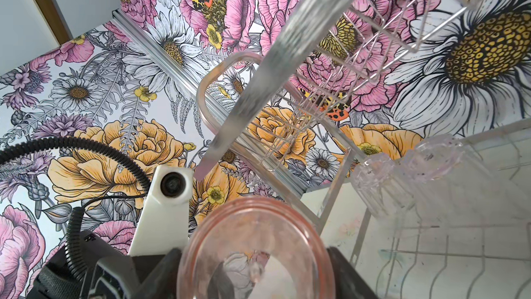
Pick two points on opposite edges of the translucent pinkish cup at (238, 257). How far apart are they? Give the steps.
Real size ≈ 5.3 cm
Endpoints: (181, 257), (329, 257)
Size in the image = 329 − 181 = 148 px
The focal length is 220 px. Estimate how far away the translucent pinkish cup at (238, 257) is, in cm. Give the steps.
Distance from the camera = focal length × real size ÷ size in the image = 220 × 5.3 ÷ 148 = 7.9 cm
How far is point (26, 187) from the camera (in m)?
0.568
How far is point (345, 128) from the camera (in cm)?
55.6
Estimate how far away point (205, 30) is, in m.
0.628
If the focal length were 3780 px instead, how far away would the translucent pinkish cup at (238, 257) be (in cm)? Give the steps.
Distance from the camera = focal length × real size ÷ size in the image = 3780 × 5.3 ÷ 148 = 135.4 cm
